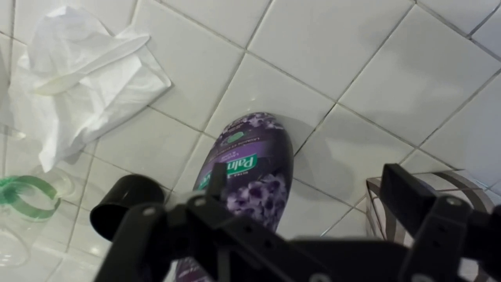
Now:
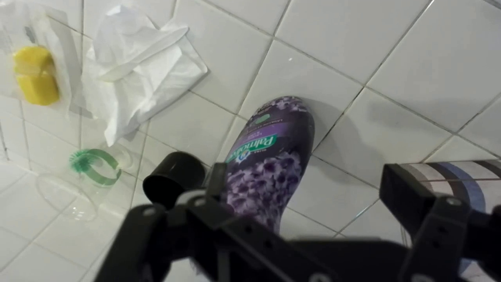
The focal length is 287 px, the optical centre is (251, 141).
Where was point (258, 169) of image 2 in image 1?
[243, 195]
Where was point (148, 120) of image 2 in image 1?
[96, 140]
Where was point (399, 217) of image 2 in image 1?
on the gripper
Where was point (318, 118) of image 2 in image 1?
[291, 135]
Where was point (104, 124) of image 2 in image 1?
[39, 145]
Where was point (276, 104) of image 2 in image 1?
[248, 121]
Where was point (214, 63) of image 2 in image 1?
[178, 76]
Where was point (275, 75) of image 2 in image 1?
[246, 90]
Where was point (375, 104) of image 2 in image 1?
[346, 120]
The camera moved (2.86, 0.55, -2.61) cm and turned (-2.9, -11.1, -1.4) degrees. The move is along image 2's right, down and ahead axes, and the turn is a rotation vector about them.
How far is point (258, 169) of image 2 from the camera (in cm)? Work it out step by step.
In image 1: (243, 195)
Lens distortion: small
With the camera's turn undone = (243, 195) rotated by (2.9, 11.1, 1.4) degrees = (298, 181)
Shift in x = 298 − 258 = 40 px
Pixels from centre = 298 − 251 = 47 px
Depth = (focal length × move right − pixels from centre × move ahead) ÷ shift = (287 × 2.86 − 47 × (-2.61)) ÷ 40 = (820.82 − (-122.67)) ÷ 40 = 943.49 ÷ 40 = 23.6 cm
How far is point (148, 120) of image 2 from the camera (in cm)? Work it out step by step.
In image 1: (96, 140)
Lens distortion: small
With the camera's turn undone = (96, 140) rotated by (2.9, 11.1, 1.4) degrees = (162, 123)
Shift in x = 162 − 148 = 14 px
Pixels from centre = 162 − 251 = -89 px
Depth = (focal length × move right − pixels from centre × move ahead) ÷ shift = (287 × 2.86 − (-89) × (-2.61)) ÷ 14 = (820.82 − 232.29) ÷ 14 = 588.53 ÷ 14 = 42.0 cm
